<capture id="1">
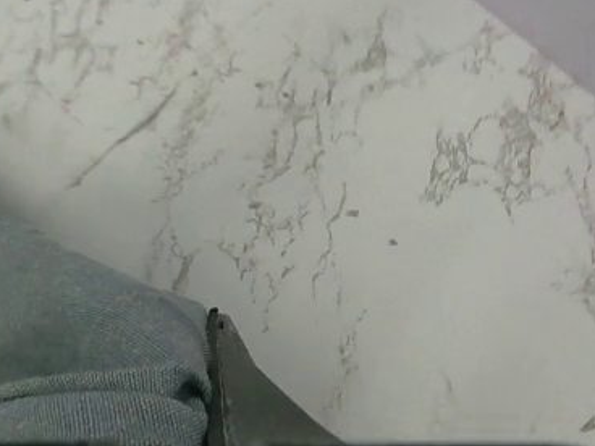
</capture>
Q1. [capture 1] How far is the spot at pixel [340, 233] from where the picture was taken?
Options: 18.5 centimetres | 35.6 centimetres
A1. 35.6 centimetres

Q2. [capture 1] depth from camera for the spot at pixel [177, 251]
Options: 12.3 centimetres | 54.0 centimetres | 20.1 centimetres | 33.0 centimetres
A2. 33.0 centimetres

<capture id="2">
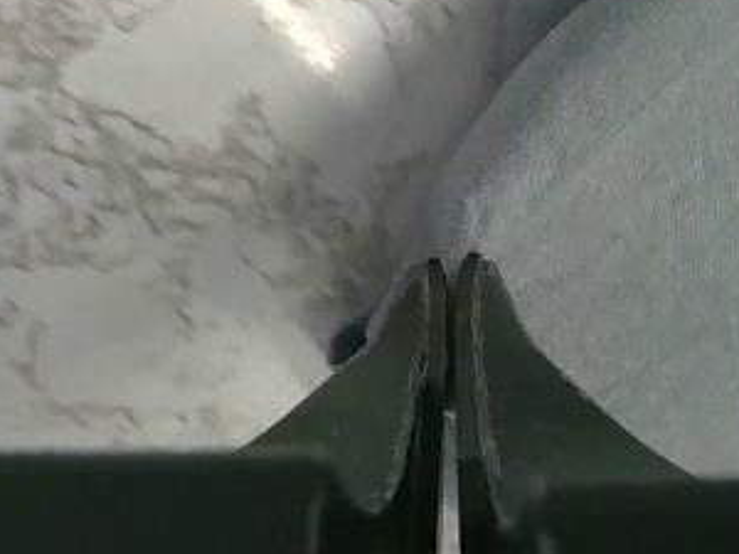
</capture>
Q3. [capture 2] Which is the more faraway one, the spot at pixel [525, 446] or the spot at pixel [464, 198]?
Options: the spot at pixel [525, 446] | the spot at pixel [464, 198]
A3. the spot at pixel [464, 198]

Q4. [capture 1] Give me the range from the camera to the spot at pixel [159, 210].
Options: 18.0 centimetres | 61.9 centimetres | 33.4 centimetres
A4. 33.4 centimetres

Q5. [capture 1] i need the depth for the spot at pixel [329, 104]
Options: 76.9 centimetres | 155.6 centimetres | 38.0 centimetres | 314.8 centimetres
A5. 38.0 centimetres

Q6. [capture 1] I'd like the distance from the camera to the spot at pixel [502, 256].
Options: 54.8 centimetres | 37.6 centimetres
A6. 37.6 centimetres

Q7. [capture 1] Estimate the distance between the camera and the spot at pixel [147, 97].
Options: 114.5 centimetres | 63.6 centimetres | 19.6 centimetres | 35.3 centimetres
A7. 35.3 centimetres

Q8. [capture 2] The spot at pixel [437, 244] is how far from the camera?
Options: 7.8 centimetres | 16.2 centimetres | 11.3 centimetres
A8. 16.2 centimetres

